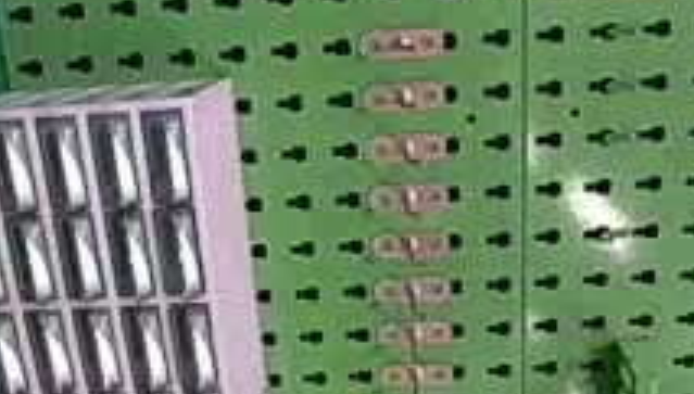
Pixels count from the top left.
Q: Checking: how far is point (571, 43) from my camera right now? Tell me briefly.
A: Estimated at 65.4 centimeters.
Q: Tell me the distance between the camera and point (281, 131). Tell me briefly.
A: Roughly 68.9 centimeters.
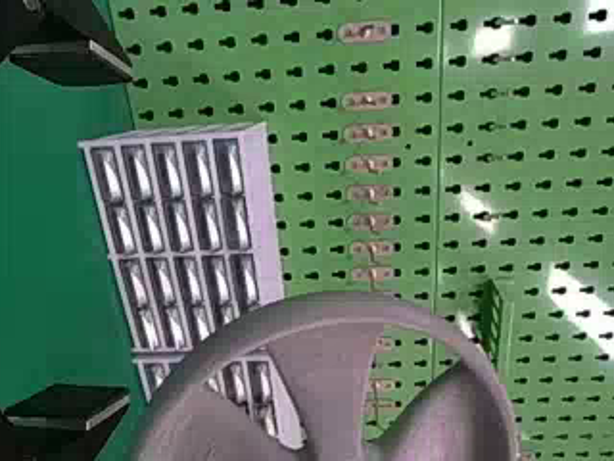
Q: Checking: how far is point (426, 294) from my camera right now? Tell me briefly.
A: Estimated at 75.7 centimeters.
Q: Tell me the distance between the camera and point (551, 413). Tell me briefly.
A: Roughly 81.2 centimeters.
